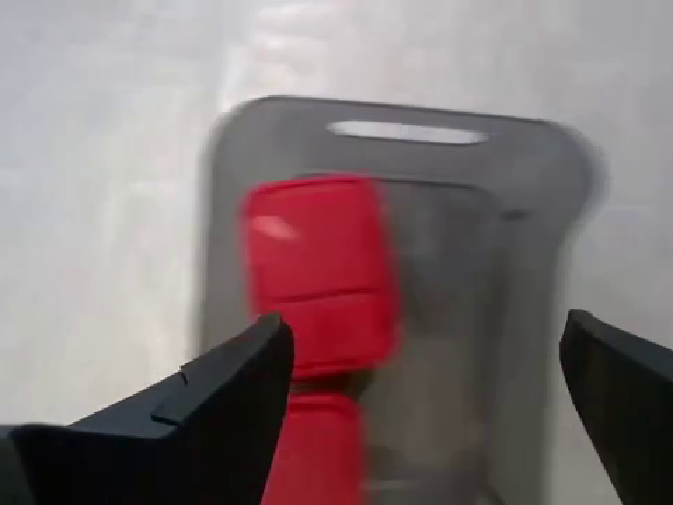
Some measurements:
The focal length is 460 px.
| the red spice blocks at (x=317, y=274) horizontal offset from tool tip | left: 3 cm |
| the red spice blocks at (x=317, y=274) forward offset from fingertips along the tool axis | 5 cm |
